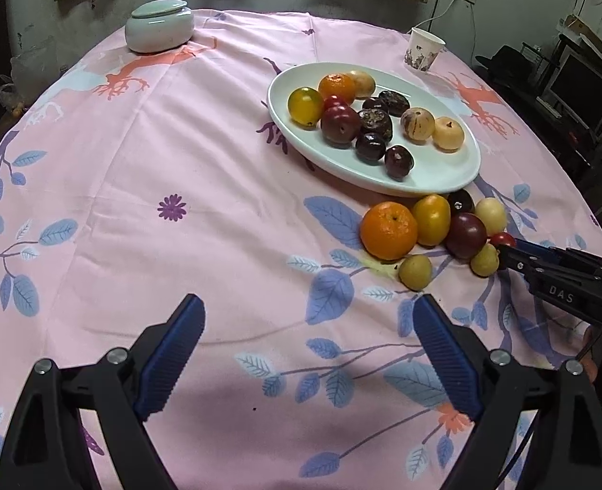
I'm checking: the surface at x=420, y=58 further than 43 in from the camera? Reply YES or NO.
NO
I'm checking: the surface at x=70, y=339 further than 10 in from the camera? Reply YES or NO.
NO
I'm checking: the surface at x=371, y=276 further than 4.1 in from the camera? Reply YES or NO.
YES
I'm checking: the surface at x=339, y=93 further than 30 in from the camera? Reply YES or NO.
NO
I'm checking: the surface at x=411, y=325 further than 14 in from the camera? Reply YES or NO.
NO
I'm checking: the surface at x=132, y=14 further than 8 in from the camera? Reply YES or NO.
YES
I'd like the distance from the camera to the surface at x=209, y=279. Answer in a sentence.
Seen from the camera, the surface at x=209, y=279 lies at a depth of 7.7 in.
